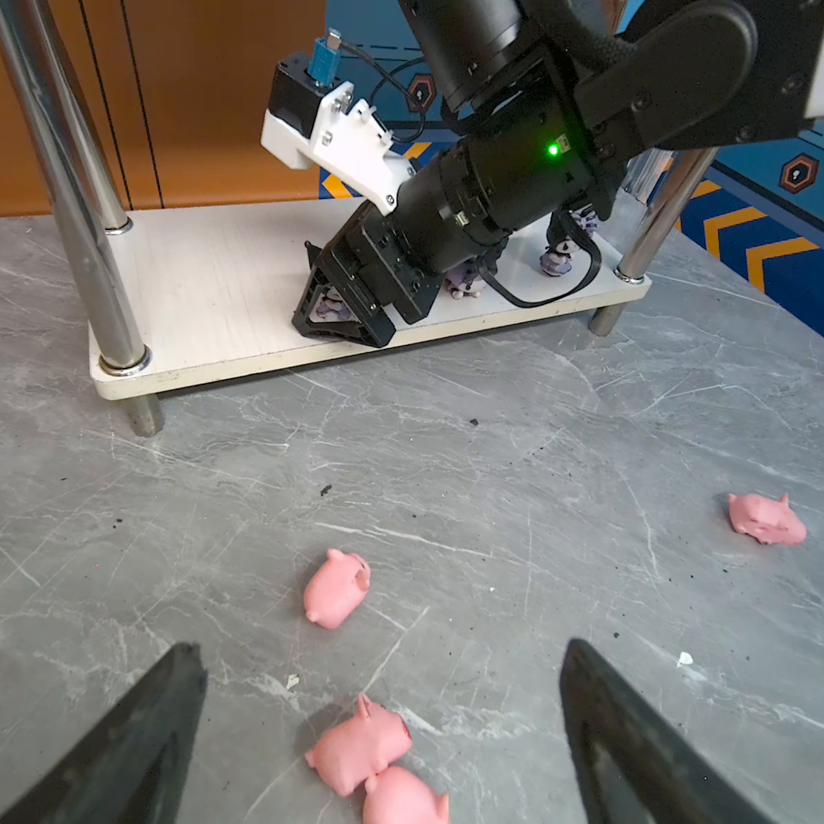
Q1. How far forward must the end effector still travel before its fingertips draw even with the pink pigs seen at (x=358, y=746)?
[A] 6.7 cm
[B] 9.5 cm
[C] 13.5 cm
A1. [A] 6.7 cm

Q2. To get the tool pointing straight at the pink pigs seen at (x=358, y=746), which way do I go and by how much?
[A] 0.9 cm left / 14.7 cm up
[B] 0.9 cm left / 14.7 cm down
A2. [B] 0.9 cm left / 14.7 cm down

